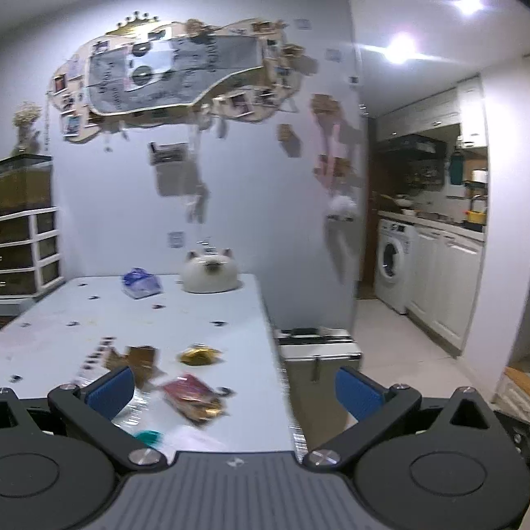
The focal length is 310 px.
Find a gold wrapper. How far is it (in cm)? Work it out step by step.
Location: (199, 354)
Endpoints: (180, 354), (219, 354)
Apparent span = 219 - 180 = 39 px
Physical span ~ 7.0 cm
Depth = focal length * physical span / apparent span = 310 * 7.0 / 39 = 55.6 cm
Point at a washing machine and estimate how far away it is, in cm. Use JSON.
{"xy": [397, 236], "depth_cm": 250.7}
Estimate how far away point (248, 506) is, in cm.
4.7
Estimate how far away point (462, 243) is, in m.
1.625
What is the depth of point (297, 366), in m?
0.955
